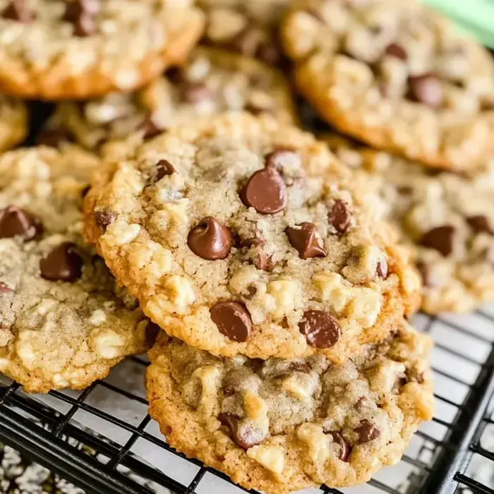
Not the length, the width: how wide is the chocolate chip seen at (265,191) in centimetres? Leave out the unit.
1.0
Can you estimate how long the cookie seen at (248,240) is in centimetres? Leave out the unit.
7.4
